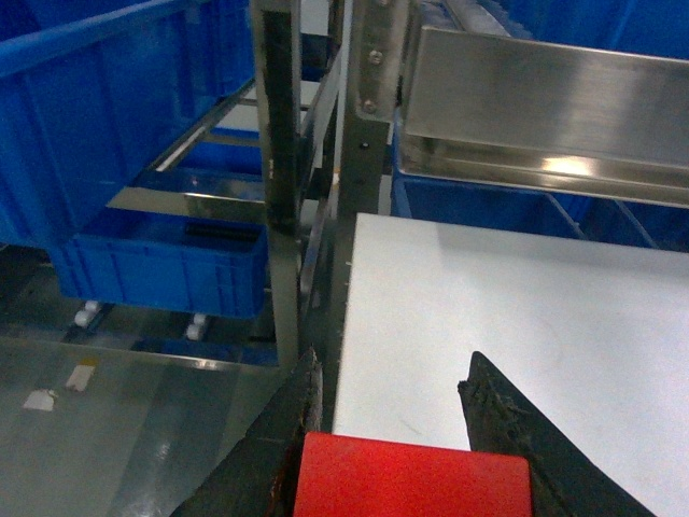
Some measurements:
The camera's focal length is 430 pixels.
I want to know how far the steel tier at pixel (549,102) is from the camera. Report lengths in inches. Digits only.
11.0
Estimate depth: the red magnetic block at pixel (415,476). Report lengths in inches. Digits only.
2.5
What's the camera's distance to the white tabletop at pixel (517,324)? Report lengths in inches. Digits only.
13.7
